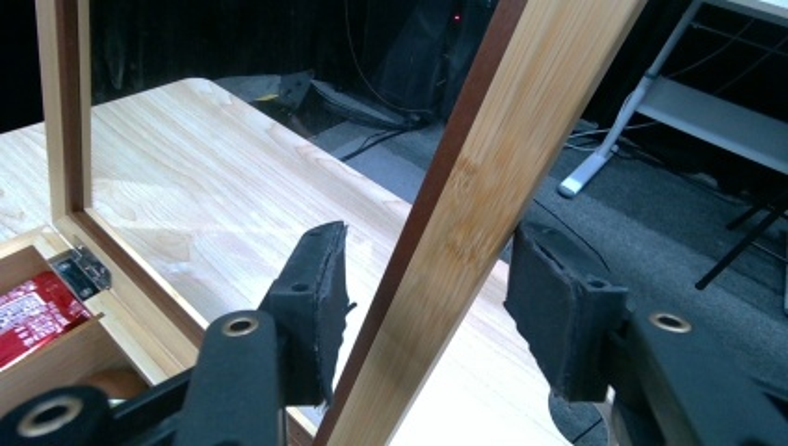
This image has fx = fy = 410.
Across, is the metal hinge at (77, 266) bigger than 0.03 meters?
no
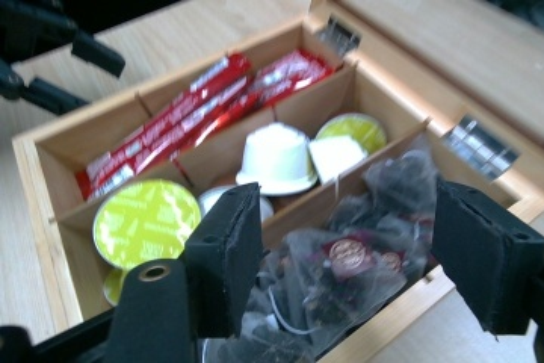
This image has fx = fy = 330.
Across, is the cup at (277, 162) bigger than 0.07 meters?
no
